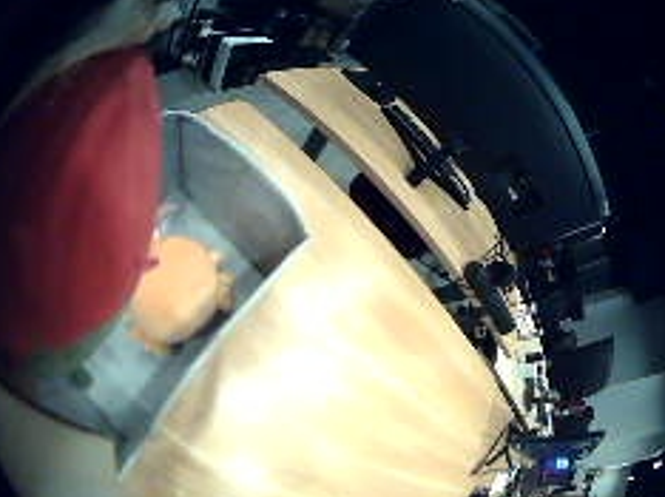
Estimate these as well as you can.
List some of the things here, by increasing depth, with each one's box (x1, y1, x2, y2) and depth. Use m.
1. orange plush toy: [131, 236, 233, 352], 0.186 m
2. wooden desk: [264, 68, 537, 358], 0.601 m

